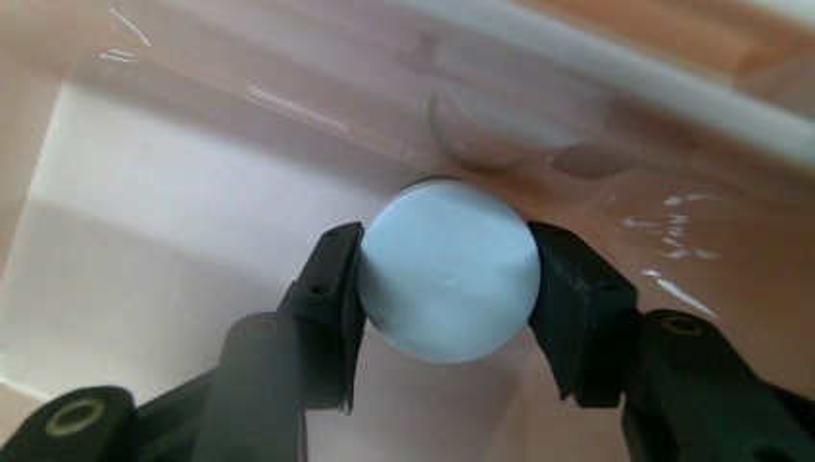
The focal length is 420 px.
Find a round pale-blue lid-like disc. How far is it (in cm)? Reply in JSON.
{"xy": [448, 274], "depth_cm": 8.9}
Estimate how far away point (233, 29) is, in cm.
14.9
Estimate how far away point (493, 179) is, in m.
0.156
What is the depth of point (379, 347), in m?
0.164
